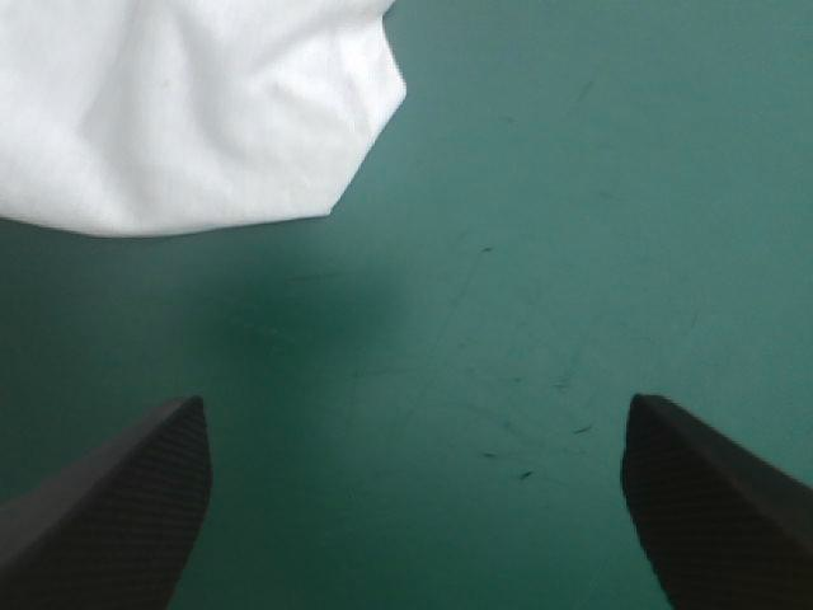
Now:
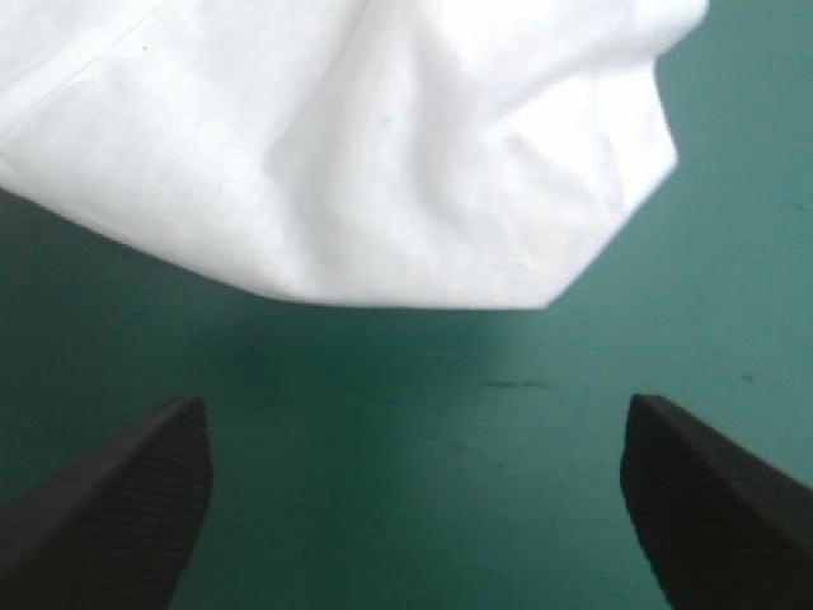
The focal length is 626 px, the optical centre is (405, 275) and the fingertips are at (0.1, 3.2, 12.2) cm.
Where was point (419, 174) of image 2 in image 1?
[202, 122]
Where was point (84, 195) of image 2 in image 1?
out of view
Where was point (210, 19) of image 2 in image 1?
[14, 23]
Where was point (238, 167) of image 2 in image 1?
[54, 135]
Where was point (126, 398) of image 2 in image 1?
out of view
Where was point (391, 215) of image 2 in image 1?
[186, 156]
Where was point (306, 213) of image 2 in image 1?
[117, 164]
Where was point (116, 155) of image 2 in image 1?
out of view
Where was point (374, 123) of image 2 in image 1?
[157, 87]
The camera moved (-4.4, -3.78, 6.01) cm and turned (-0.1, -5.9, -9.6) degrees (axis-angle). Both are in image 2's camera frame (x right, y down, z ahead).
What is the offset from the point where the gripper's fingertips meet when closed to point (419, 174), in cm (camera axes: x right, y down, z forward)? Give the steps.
Same point in image 1: (202, 122)
Lens distortion: small
With the camera's turn undone = (202, 122) rotated by (0.1, 5.9, 9.6) degrees = (298, 99)
Shift in x = 298 - 419 = -121 px
Pixels from centre = 298 - 405 = -107 px
Depth = (focal length * move right - pixels from centre * move ahead) / shift = (626 * (-4.4) - (-107) * 6.01) / (-121) = (-2754.4 - (-643.07)) / (-121) = -2111.33 / (-121) = 17.4 cm
Right of the camera = (x - centre x) * depth / focal length = (419 - 405) * 17.4 / 626 = 0.4 cm
Down from the camera = (y - centre y) * depth / focal length = (174 - 275) * 17.4 / 626 = -2.8 cm
Offset = (right, down, depth) - fingertips = (0.4, -2.8, 17.4) - (0.1, 3.2, 12.2) = (0.3, -6.0, 5.2) cm
Between the fingers? no
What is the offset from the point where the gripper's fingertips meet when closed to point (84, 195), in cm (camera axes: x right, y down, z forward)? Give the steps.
Same point in image 1: out of view, so can't triangulate
Depth by eye ≈ 17.1 cm
Right of the camera = (x - centre x) * depth / focal length = (84 - 405) * 17.1 / 626 = -8.8 cm
Down from the camera = (y - centre y) * depth / focal length = (195 - 275) * 17.1 / 626 = -2.2 cm
Offset = (right, down, depth) - fingertips = (-8.8, -2.2, 17.1) - (0.1, 3.2, 12.2) = (-8.9, -5.4, 4.9) cm
Between the fingers? no
